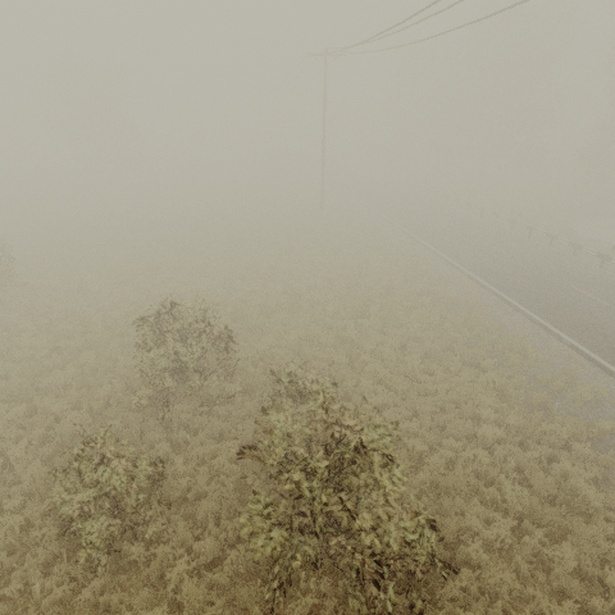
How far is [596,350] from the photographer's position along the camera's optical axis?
15.5 meters

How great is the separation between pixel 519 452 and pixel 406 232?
21069 millimetres

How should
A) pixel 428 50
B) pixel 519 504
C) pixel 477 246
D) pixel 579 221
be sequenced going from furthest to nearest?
pixel 428 50, pixel 579 221, pixel 477 246, pixel 519 504

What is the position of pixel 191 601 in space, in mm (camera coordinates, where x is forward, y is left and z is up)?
(7090, 2062, -5165)

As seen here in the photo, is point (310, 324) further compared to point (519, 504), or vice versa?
point (310, 324)

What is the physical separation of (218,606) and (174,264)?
18.4 meters

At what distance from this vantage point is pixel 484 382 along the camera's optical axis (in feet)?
44.4

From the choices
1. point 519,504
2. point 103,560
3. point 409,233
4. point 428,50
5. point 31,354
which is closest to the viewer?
point 103,560

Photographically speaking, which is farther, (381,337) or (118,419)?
(381,337)

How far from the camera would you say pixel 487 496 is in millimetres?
9547

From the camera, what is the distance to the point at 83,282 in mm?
19505

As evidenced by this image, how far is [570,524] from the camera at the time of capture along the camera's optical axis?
9.30 meters

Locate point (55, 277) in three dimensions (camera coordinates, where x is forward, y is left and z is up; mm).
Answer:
(20515, 13331, 1607)

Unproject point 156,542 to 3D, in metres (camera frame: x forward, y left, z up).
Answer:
(8.34, 3.17, -4.90)

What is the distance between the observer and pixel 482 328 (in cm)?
1648

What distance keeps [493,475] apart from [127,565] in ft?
27.6

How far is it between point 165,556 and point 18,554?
3103mm

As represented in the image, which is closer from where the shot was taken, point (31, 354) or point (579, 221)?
point (31, 354)

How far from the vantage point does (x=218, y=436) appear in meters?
11.2
